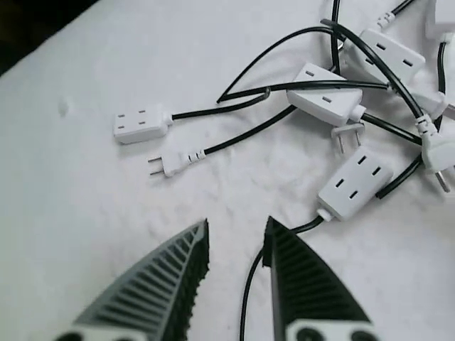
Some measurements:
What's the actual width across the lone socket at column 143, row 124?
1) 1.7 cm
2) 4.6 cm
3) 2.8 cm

3

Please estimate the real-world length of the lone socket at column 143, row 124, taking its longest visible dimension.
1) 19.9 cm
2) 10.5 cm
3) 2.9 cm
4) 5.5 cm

4

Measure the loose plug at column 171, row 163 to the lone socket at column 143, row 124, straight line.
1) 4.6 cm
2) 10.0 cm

1

